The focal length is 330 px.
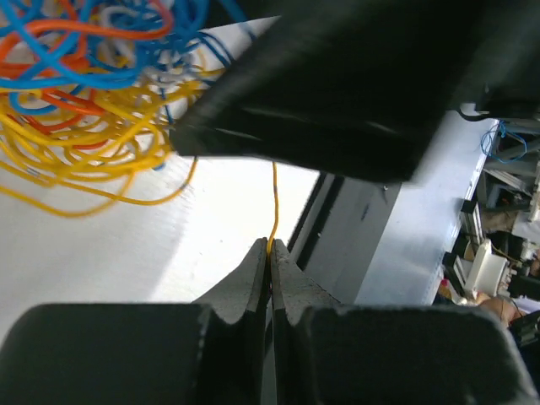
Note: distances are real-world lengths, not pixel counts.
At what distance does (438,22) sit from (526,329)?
0.751m

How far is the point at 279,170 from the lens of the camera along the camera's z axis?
24.0cm

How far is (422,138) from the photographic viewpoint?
0.091 metres

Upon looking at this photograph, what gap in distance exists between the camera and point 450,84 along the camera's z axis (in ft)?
0.246

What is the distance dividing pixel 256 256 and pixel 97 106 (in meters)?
0.081

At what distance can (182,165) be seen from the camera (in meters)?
0.178

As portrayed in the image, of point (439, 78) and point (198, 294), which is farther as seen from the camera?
point (198, 294)

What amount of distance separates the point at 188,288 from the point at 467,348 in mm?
187

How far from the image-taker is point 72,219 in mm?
143

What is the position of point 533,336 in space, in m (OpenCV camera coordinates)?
(0.484, 0.232, 0.594)

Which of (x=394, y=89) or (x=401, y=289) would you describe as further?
(x=401, y=289)

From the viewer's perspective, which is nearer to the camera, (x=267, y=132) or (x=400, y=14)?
(x=400, y=14)

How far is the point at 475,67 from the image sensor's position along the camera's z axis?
71 mm

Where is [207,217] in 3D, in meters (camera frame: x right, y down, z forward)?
(-0.037, 0.005, 0.199)

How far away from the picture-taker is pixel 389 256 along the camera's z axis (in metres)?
0.452

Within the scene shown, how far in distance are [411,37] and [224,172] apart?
0.147m

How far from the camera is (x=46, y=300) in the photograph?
14.3 cm

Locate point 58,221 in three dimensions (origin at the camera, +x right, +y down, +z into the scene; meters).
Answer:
(-0.089, 0.005, 0.140)

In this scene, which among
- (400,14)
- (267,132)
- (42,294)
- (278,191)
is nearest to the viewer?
(400,14)

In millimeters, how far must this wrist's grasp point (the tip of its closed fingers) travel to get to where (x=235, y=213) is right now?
72

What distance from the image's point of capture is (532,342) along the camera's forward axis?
588 mm

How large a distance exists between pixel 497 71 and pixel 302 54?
0.044m

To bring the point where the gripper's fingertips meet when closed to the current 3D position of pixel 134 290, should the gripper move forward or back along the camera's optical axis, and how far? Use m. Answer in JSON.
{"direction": "forward", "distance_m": 0.025}

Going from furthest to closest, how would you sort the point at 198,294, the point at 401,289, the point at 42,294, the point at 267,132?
the point at 401,289 → the point at 198,294 → the point at 42,294 → the point at 267,132

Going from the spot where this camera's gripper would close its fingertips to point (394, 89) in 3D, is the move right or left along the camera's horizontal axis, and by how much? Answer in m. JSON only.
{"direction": "right", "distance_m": 0.032}

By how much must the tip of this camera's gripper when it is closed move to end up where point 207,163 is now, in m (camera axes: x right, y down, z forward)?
(-0.033, -0.043, 0.041)

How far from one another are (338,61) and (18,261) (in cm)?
14.1
